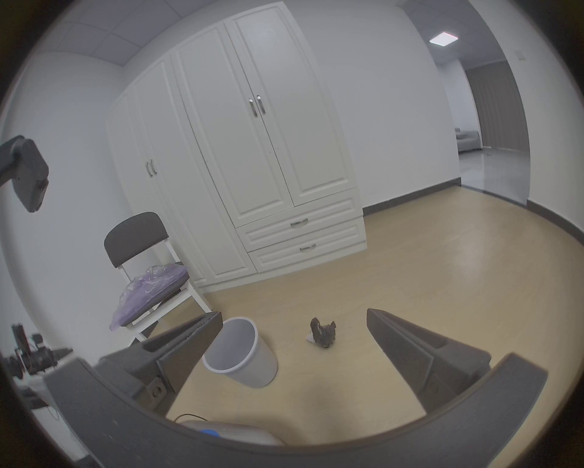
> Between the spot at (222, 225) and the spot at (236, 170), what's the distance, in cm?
36.1
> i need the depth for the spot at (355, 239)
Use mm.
1009
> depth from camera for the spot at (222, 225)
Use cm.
96.4
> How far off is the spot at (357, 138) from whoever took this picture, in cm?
122.4
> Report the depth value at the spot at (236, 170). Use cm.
83.1
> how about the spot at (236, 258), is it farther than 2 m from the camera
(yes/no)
no
